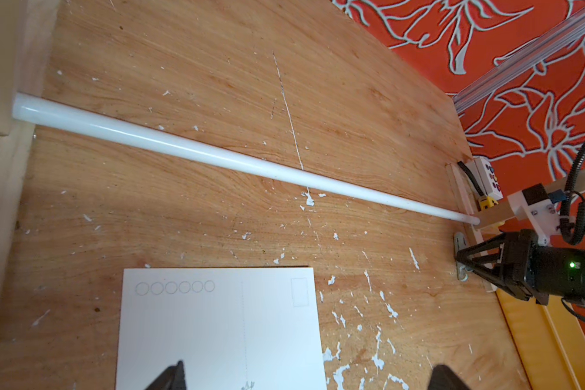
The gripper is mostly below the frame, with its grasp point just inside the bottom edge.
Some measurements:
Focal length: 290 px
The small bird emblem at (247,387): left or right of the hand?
left
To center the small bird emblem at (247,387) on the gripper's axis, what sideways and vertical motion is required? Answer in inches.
left 1.6, then down 3.8
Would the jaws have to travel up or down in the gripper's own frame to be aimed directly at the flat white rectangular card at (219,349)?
down
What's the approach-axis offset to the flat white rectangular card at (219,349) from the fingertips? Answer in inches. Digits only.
2.8
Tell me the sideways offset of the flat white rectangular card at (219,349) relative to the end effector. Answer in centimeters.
left 5.9
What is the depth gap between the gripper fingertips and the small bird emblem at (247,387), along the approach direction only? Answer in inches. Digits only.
2.5
